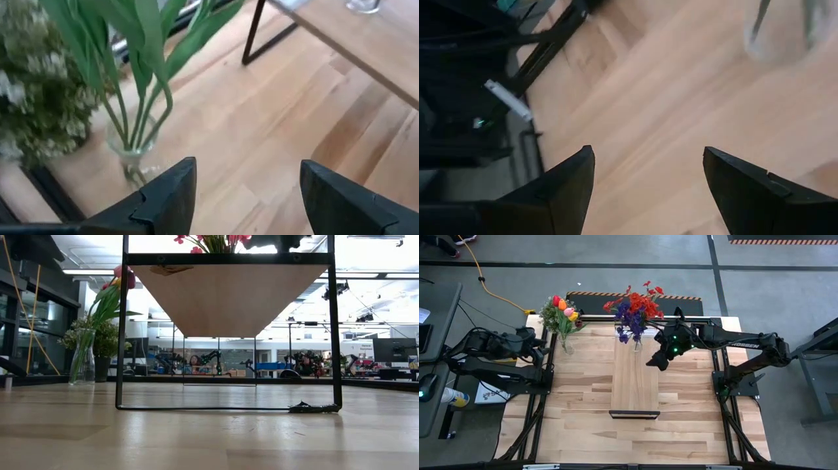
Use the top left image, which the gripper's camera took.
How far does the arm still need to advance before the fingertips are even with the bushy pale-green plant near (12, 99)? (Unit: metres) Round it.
0.09 metres

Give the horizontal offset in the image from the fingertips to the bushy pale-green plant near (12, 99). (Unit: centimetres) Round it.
left by 17 centimetres

